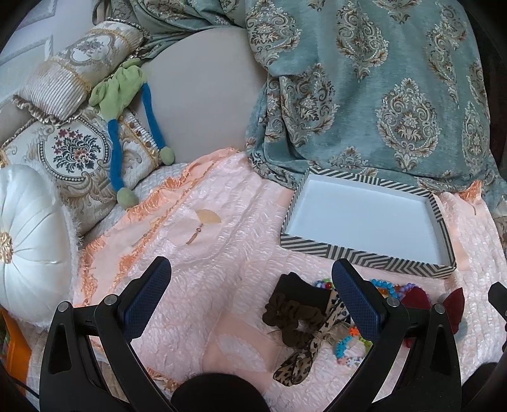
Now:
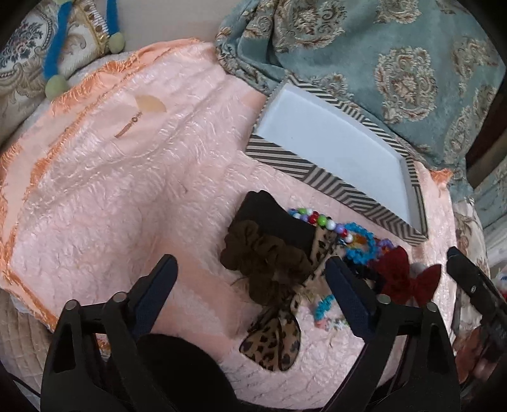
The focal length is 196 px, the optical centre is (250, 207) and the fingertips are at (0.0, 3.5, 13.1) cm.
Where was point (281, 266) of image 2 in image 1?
[305, 321]
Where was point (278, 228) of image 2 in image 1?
[301, 295]
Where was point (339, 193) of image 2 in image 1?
[357, 259]
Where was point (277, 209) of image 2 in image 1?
[302, 283]
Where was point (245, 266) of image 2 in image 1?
[279, 323]
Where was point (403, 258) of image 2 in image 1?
[420, 295]
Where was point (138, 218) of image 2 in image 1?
[209, 298]
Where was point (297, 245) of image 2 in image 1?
[315, 305]
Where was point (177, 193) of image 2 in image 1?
[235, 281]
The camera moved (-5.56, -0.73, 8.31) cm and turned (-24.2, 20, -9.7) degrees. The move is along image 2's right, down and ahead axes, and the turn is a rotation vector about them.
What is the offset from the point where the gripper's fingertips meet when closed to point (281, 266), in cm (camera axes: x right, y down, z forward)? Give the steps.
In image 1: (305, 321)
Lens distortion: too large to triangulate
Estimated depth ~ 14.7 cm
Right of the camera ~ 2.4 cm
Down from the camera ~ 4.6 cm
From the fingertips = (right, down, depth) - fingertips = (2.4, 4.6, 14.7) - (0.0, 3.5, 13.1) = (2.4, 1.1, 1.6) cm
If I closed now, would that point be between the fingertips? maybe
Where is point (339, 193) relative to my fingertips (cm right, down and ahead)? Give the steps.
In image 1: (357, 259)
Lens distortion: too large to triangulate
Estimated depth ~ 22.5 cm
Right of the camera ~ 11.0 cm
Down from the camera ~ -1.7 cm
From the fingertips = (right, down, depth) - fingertips = (11.0, -1.7, 22.5) - (0.0, 3.5, 13.1) = (11.0, -5.2, 9.4) cm
If I closed now, would that point be between the fingertips? no
